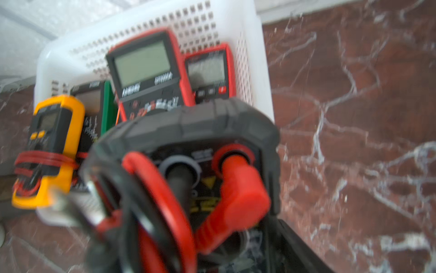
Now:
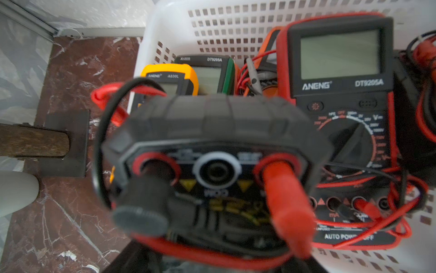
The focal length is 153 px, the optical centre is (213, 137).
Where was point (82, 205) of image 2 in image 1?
[42, 235]
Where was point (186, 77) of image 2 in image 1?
[61, 105]
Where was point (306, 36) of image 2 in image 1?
[118, 55]
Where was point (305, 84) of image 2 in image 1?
[124, 89]
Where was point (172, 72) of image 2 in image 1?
[52, 104]
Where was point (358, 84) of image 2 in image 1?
[157, 79]
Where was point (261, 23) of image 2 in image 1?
hidden
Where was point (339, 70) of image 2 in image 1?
[144, 73]
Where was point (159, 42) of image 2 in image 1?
[53, 81]
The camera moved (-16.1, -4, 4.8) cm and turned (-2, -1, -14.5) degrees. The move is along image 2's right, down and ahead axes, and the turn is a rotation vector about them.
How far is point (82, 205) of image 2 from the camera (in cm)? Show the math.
Match in image 1: (42, 235)
Lens distortion: small, but non-square pixels can throw off triangulation
Depth ≈ 33.7 cm
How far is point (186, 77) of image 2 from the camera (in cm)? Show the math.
Match in image 1: (61, 105)
Lens distortion: small, but non-square pixels can throw off triangulation
Depth ≈ 17.0 cm
